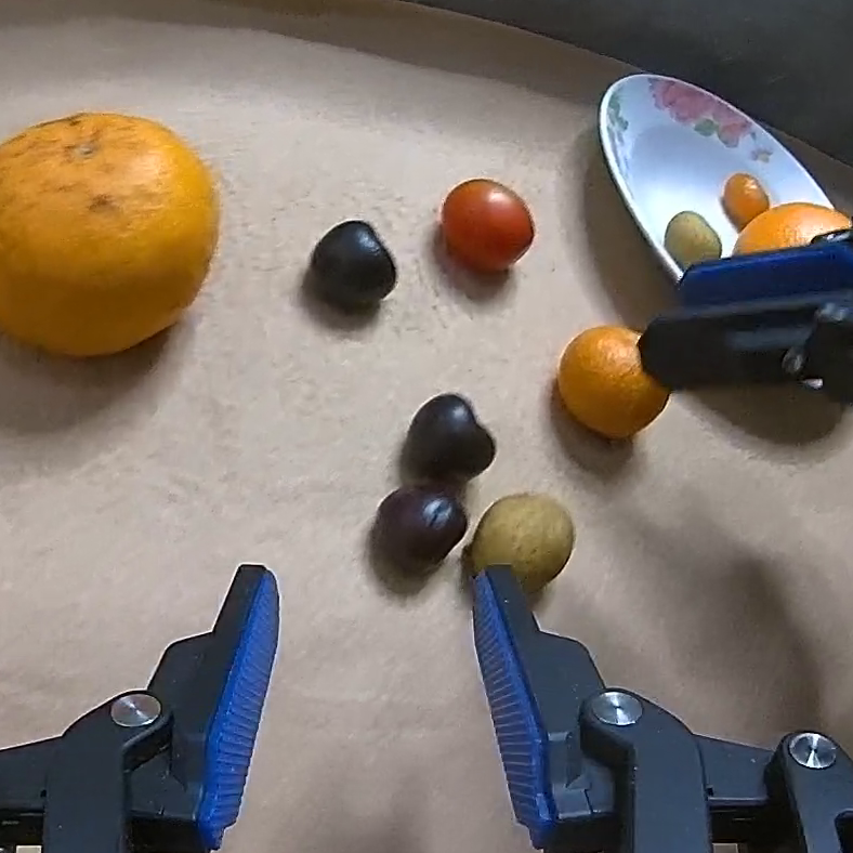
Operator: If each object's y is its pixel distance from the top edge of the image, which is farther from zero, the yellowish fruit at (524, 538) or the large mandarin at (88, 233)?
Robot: the yellowish fruit
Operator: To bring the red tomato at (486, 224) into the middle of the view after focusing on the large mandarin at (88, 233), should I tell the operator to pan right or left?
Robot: right
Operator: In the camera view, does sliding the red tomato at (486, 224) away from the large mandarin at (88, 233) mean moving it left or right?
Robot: right
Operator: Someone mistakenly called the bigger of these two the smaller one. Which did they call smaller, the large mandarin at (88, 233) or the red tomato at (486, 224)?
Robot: the large mandarin
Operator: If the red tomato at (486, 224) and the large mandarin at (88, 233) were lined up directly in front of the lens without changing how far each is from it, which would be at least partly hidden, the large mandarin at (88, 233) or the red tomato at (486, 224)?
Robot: the red tomato
